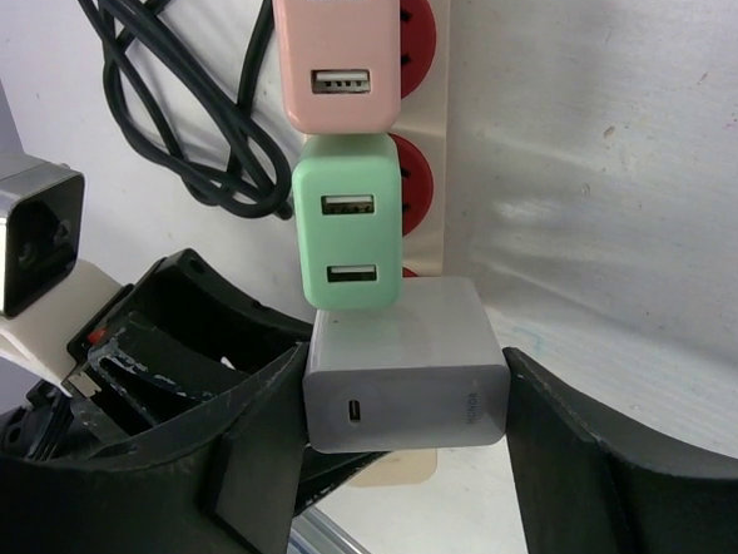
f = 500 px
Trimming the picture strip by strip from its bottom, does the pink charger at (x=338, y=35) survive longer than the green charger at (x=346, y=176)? yes
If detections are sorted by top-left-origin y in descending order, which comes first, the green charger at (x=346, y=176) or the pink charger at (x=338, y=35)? the green charger
